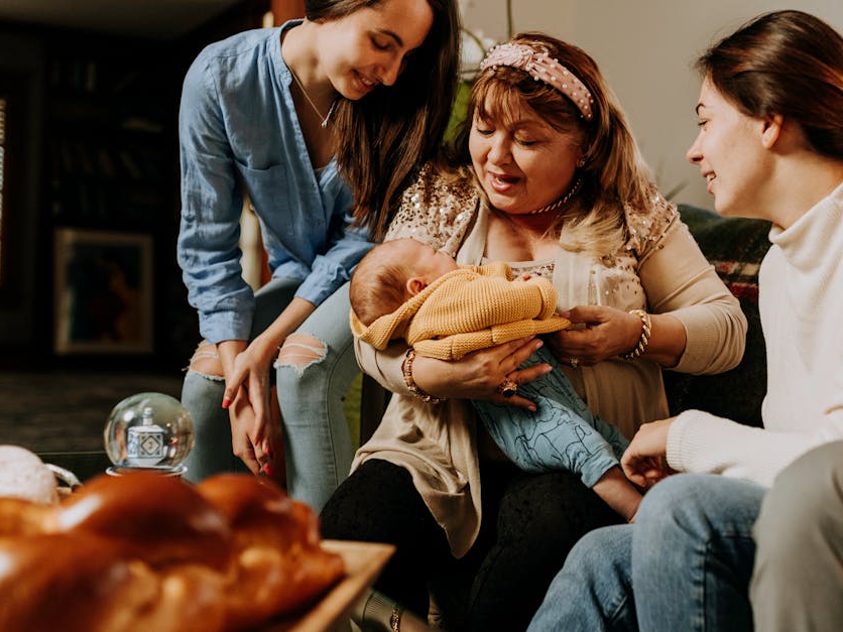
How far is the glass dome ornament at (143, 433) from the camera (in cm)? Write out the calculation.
Edge pixels: (103, 433), (195, 433)
Actual span ≈ 12.8 cm
Apparent span = 195 - 103 = 92 px
Focal length ≈ 980 px
Depth = focal length * actual span / apparent span = 980 * 12.8 / 92 = 136.3 cm
